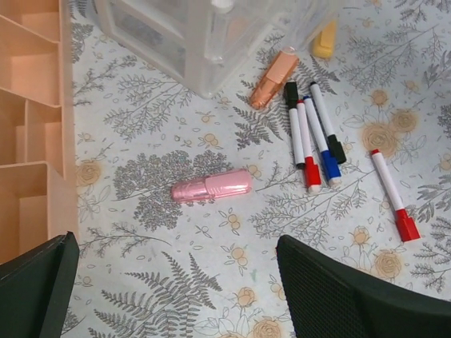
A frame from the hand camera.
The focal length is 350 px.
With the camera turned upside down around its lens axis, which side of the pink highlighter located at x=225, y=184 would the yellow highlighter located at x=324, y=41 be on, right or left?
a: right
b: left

b

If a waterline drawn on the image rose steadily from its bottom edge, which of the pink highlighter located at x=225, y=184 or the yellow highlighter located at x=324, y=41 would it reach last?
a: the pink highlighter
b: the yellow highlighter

b

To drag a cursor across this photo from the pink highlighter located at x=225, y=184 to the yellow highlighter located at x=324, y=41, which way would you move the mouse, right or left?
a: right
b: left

a

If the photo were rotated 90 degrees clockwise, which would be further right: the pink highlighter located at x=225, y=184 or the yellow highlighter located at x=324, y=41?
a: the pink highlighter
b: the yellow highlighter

b

